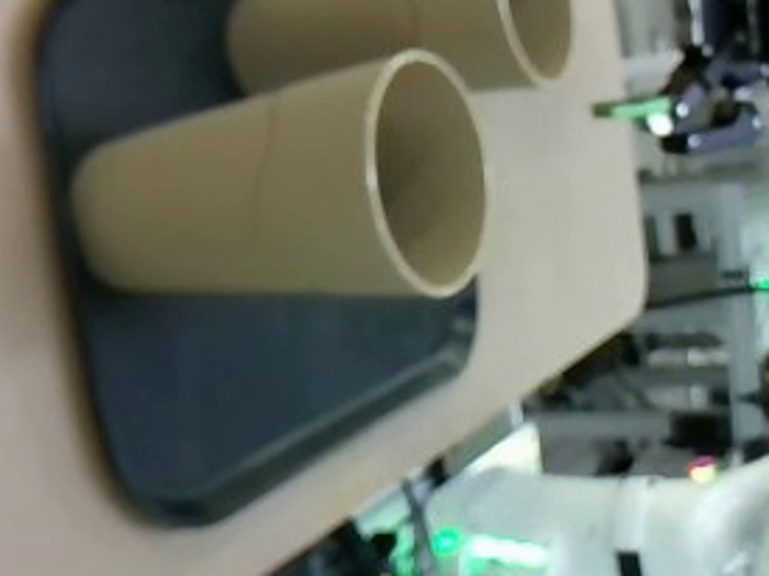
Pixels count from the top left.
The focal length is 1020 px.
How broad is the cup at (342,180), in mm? 73 mm
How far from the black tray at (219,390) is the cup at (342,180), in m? 0.196 m
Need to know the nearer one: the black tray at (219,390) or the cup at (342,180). the cup
